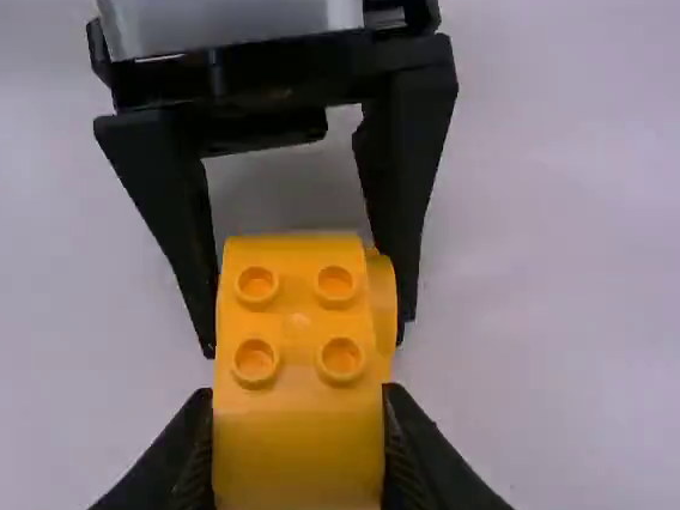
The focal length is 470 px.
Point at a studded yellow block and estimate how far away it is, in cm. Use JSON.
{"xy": [305, 302], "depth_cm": 9.8}
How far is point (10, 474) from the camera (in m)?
0.15
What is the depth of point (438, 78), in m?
0.13
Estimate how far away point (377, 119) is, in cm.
14.1
